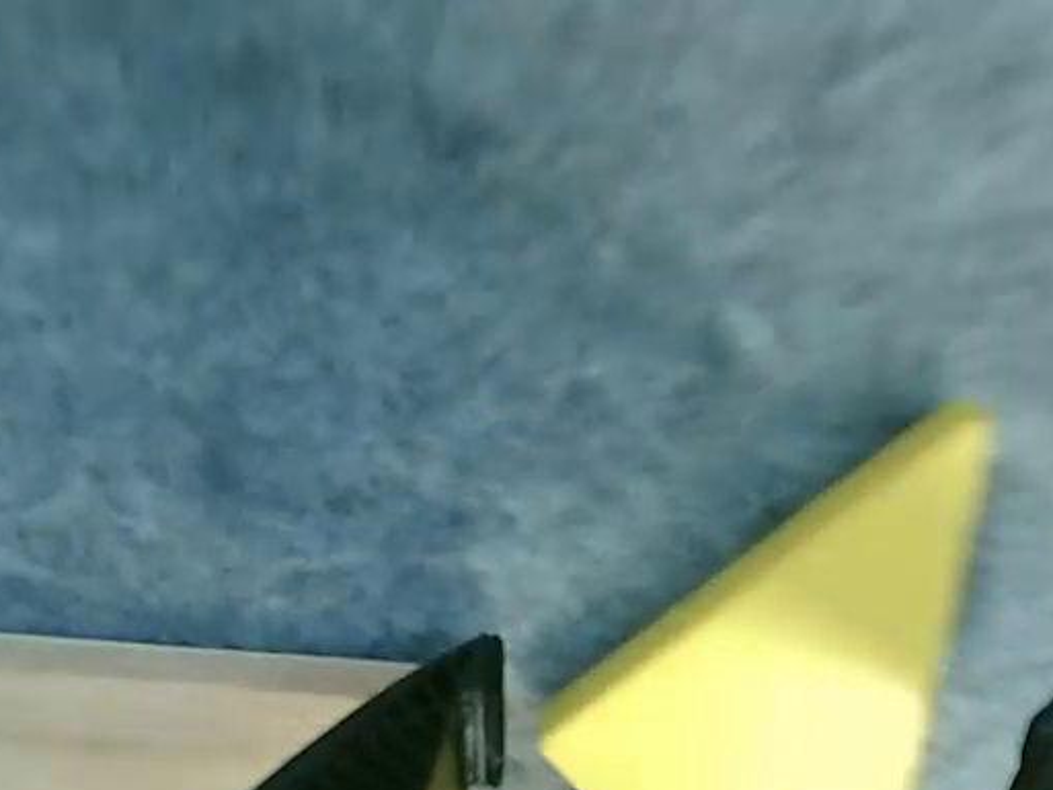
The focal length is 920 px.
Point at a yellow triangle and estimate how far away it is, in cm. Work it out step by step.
Location: (746, 739)
Opposite edges: (633, 640), (929, 709)
Span in the image = √((929 − 633)² + (709 − 640)²) = 304 px
Real span ≈ 4.0 cm
Distance from the camera = focal length × real span / span in the image = 920 × 4.0 / 304 = 12.1 cm
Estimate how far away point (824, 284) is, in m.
0.11
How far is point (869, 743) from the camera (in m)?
0.12
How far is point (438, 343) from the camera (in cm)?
11.4
